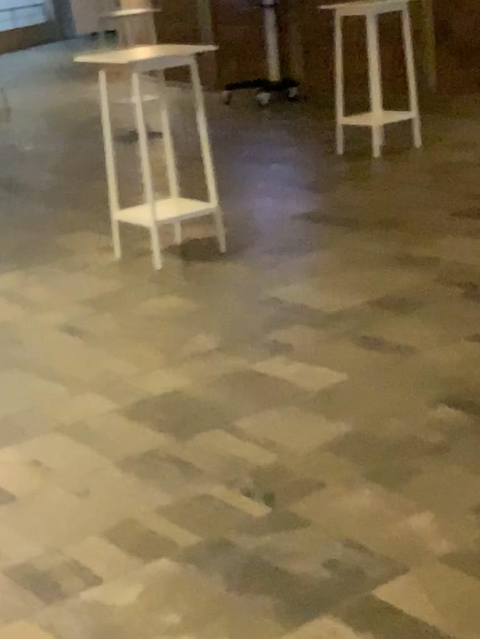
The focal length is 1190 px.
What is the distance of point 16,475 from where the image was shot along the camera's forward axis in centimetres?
418

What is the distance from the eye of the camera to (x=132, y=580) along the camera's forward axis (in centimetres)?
337

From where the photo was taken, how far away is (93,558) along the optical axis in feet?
11.6

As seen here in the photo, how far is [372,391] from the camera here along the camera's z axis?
4625 mm

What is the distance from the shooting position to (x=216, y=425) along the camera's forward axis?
4444 mm

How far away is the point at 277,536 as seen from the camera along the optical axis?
355 cm
